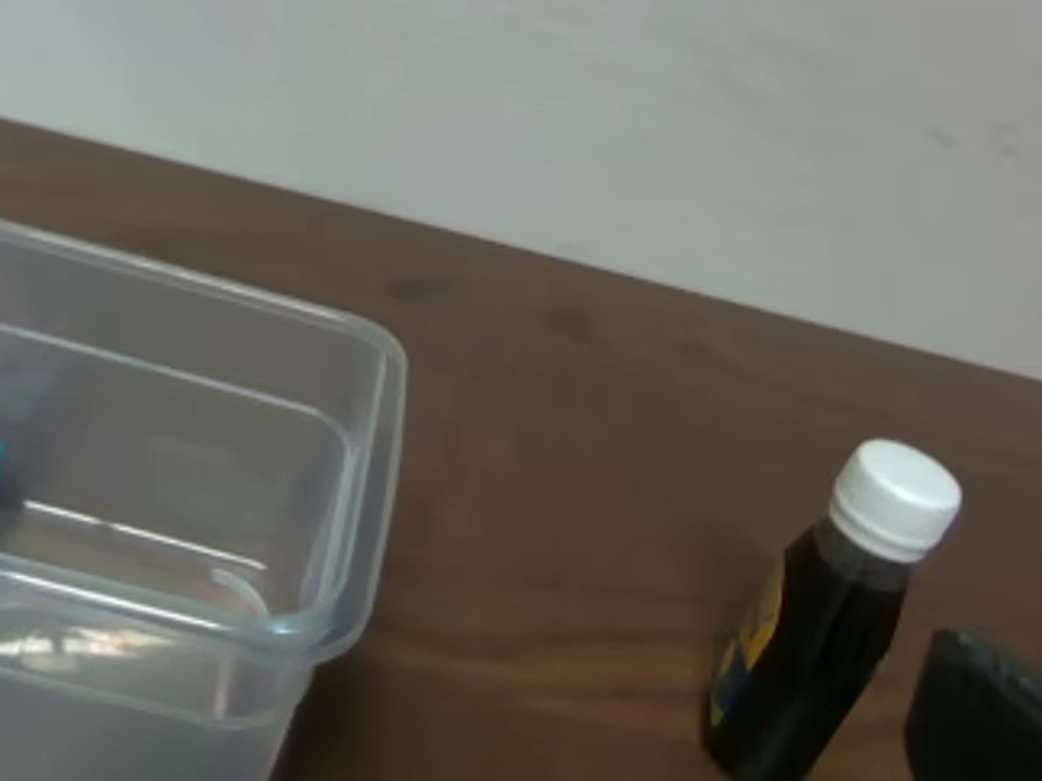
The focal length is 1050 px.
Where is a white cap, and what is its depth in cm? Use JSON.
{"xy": [898, 490], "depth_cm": 27.7}
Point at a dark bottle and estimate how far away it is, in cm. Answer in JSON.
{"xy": [805, 650], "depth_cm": 29.5}
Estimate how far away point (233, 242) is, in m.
0.54
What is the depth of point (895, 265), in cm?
61.6
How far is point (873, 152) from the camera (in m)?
0.58
